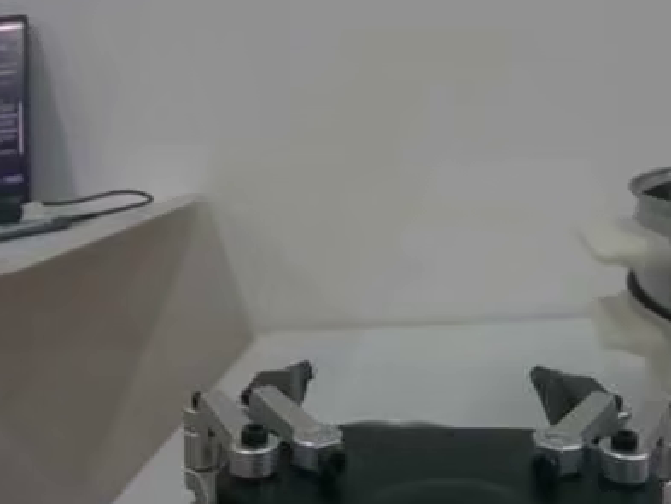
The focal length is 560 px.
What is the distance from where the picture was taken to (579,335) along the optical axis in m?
0.63

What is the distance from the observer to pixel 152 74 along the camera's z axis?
0.78m

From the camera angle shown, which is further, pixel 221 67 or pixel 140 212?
pixel 221 67

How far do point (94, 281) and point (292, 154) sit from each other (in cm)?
36.3

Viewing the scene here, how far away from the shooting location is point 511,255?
0.71 meters

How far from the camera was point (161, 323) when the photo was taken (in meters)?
0.86

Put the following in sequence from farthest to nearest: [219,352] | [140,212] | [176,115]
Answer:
[219,352]
[176,115]
[140,212]

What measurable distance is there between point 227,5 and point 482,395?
569mm

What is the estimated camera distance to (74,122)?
82.5 centimetres

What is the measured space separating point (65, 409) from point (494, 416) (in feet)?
2.36

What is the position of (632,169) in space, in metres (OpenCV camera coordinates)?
(0.363, -0.100, 0.645)

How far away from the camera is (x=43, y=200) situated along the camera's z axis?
2.811 ft

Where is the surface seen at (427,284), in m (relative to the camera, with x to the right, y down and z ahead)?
(0.124, 0.043, 0.744)

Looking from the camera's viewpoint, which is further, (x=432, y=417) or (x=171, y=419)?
(x=171, y=419)

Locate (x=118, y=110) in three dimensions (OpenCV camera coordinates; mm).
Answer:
(-295, -195, 804)

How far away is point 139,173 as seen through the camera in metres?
0.82

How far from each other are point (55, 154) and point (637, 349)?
80.0cm

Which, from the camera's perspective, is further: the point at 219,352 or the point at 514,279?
the point at 219,352

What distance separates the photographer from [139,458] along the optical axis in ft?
3.06

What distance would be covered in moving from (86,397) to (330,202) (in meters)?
0.51

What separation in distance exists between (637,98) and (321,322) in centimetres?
49.8

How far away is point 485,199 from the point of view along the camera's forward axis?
0.70 metres

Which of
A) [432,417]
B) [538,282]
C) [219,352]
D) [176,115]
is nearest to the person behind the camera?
[432,417]
